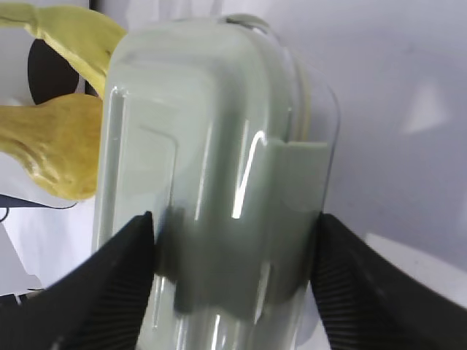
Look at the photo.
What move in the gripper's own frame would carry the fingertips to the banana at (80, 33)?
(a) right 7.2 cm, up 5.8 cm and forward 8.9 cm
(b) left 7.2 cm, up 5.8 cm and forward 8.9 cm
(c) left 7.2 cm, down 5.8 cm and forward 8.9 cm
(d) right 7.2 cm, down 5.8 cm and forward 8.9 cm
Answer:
b
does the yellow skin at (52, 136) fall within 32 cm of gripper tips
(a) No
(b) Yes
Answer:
b
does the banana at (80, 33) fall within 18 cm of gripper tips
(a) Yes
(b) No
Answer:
a
